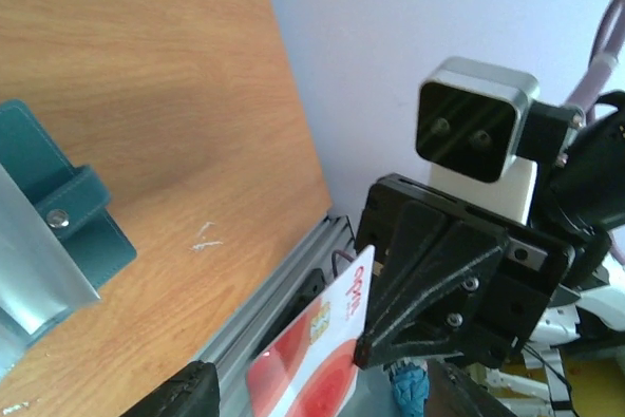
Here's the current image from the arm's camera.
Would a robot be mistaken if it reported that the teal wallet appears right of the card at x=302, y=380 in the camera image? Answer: yes
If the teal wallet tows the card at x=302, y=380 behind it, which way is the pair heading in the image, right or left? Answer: left
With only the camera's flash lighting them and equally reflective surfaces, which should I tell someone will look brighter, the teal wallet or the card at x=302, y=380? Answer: the card
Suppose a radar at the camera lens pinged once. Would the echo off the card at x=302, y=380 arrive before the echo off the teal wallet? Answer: yes
